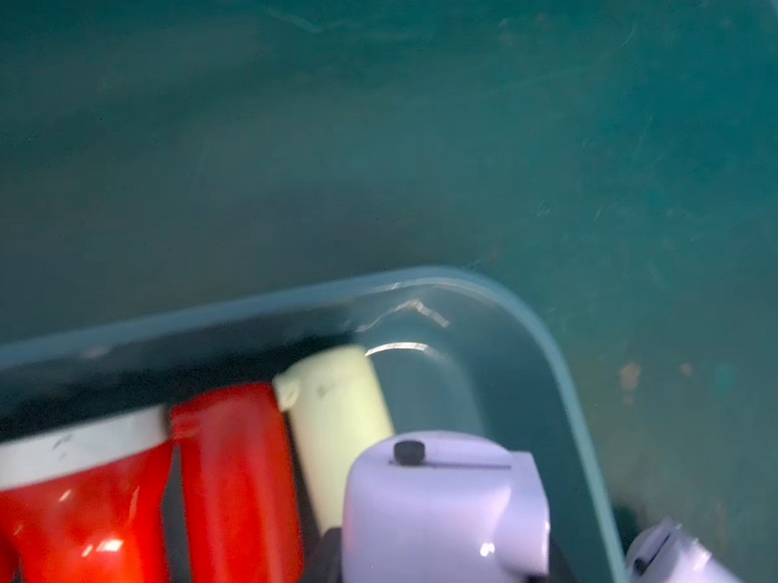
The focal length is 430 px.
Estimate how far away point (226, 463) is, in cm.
14.3
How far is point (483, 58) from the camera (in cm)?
24.9
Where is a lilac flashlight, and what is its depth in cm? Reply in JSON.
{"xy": [441, 536], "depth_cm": 7.0}
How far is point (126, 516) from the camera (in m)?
0.127
